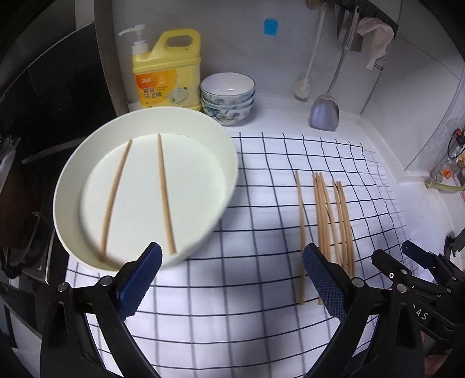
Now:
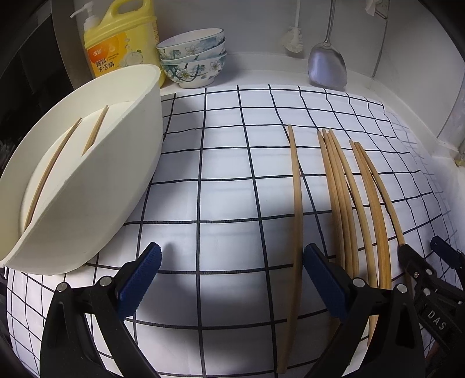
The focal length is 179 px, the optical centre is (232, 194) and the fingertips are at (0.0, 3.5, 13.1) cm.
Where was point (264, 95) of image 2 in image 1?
[280, 143]
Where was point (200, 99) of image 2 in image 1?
[237, 142]
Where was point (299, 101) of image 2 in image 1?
[302, 148]
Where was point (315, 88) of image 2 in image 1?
[313, 136]
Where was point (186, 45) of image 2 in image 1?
[230, 97]
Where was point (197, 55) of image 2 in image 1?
[236, 106]
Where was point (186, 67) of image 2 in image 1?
[226, 113]
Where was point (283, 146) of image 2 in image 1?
[292, 186]
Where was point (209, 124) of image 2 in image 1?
[244, 165]
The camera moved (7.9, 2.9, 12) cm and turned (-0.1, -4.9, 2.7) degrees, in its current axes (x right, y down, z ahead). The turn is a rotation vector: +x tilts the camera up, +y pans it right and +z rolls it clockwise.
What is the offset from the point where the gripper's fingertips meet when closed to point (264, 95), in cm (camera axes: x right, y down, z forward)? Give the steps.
Match in image 1: (280, 143)
Lens distortion: too large to triangulate
Estimated depth ≈ 22.3 cm
Right of the camera ≈ 4.5 cm
Down from the camera ≈ -14.1 cm
From the fingertips = (right, down, depth) − fingertips = (4.5, -14.1, 22.3) − (0.0, 3.5, 13.1) = (4.5, -17.6, 9.2) cm
If I closed now, would that point be between the fingertips? no
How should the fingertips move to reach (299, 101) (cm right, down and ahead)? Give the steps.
Match in image 1: (302, 148)
Lens distortion: too large to triangulate
Estimated depth ≈ 22.1 cm
Right of the camera ≈ 9.7 cm
Down from the camera ≈ -13.6 cm
From the fingertips = (right, down, depth) − fingertips = (9.7, -13.6, 22.1) − (0.0, 3.5, 13.1) = (9.7, -17.1, 9.0) cm
If I closed now, would that point be between the fingertips? no
